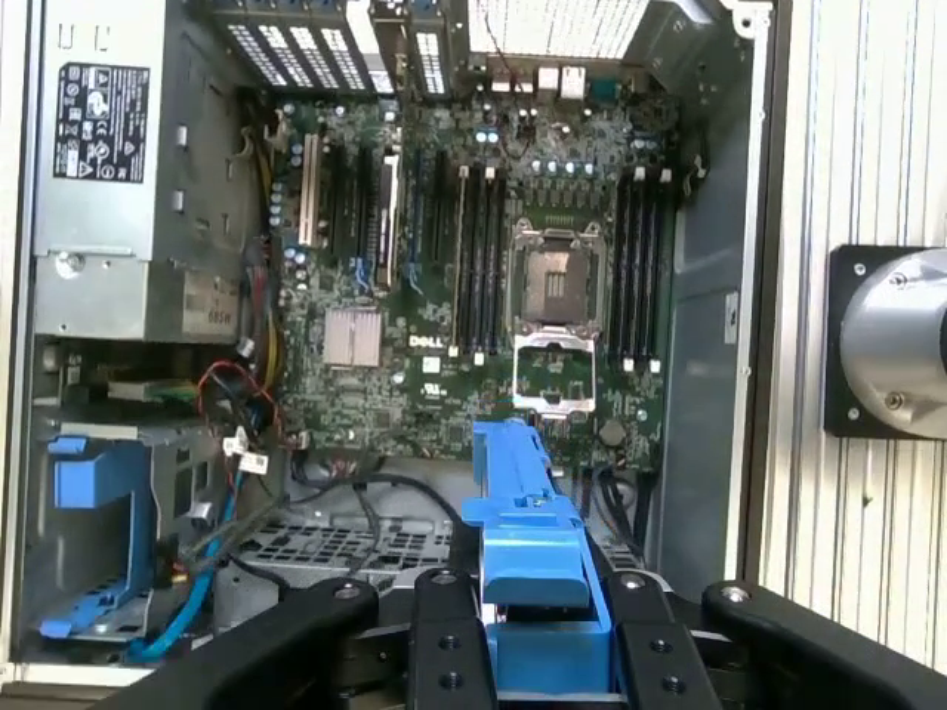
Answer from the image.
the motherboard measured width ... 12.1 in
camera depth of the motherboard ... 18.0 in
